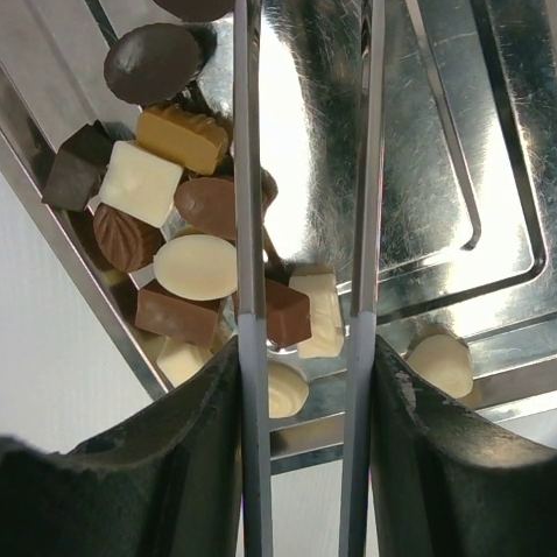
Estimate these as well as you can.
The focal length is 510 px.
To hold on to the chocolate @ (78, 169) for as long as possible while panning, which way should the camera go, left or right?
Left
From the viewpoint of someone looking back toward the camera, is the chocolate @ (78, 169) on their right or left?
Right
